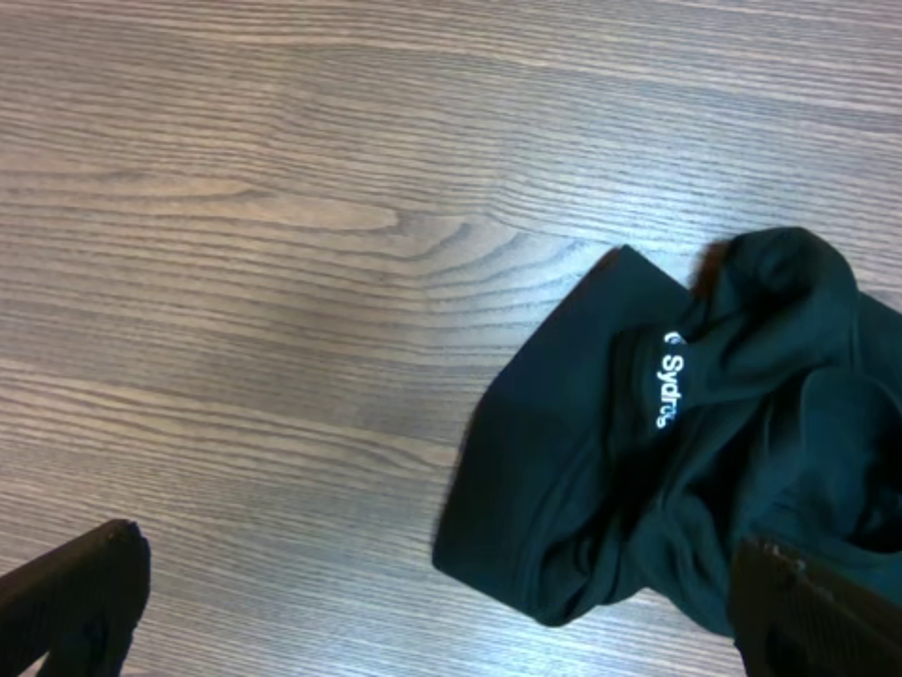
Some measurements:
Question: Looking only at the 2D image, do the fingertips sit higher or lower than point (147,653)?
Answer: higher

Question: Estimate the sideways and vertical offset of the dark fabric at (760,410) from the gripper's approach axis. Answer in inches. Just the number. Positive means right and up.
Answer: 6.0, -3.3

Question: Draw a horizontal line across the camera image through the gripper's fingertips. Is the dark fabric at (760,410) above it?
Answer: yes

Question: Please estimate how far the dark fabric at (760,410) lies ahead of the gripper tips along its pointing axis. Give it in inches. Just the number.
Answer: 6.9

